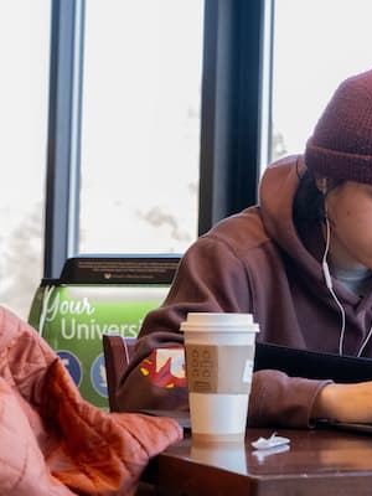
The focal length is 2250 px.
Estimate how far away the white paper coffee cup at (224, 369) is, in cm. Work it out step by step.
Endpoints: (220, 313), (217, 441)
Physical size ≈ 15.3 cm
Apparent size = √((220 - 217)² + (441 - 313)²) = 128 px
Distance = focal length · physical size / apparent size = 2250 · 15.3 / 128 = 268.9 cm
